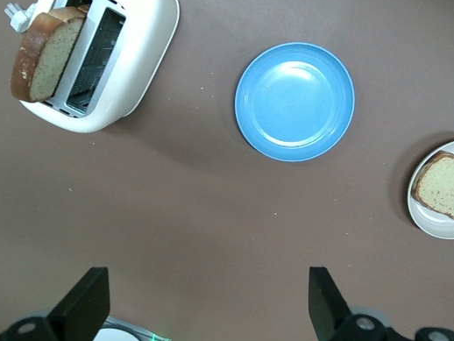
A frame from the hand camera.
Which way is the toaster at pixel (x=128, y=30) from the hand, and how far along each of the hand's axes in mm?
110 millimetres to the left, then 176 millimetres up, then 244 millimetres forward.
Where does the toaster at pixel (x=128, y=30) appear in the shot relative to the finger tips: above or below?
Above.
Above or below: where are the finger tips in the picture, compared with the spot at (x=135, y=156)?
Below.
